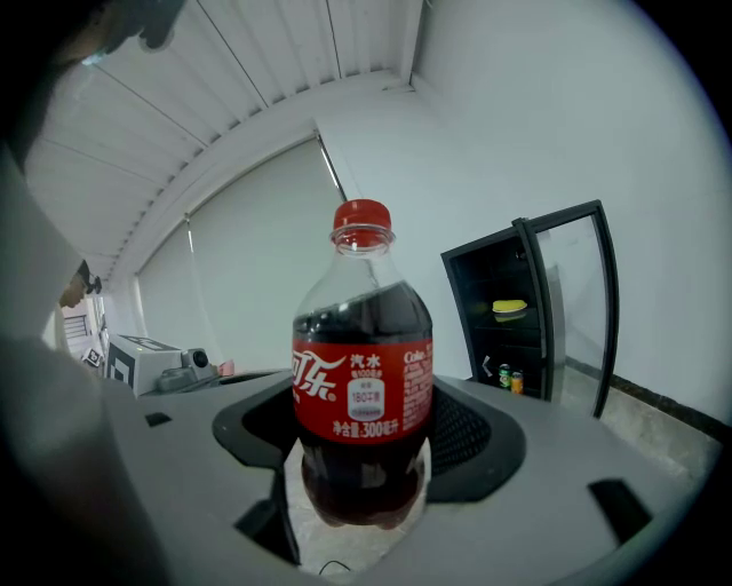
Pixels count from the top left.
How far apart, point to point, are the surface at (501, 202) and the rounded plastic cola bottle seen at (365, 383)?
1412 mm

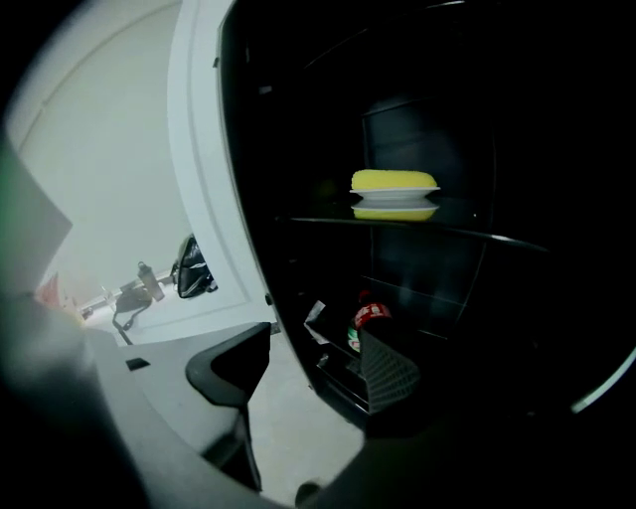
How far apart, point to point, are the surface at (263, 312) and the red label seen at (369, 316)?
672 mm

